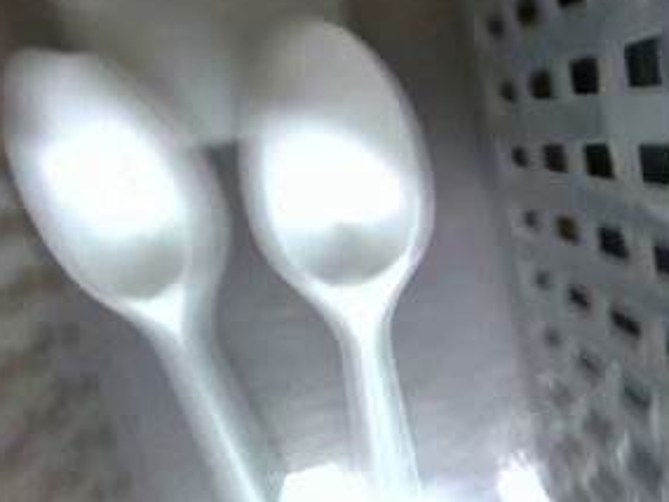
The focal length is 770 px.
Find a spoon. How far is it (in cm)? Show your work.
Position in the image: (334, 155)
Opposite edges: (316, 21), (376, 496)
Span in the image = sqrt((376 - 316)^2 + (496 - 21)^2) = 479 px
Actual span: about 11.8 cm
Depth = focal length * actual span / span in the image = 770 * 11.8 / 479 = 19.0 cm
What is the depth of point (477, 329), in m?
0.187
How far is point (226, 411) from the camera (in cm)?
19.7
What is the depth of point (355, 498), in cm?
20.1
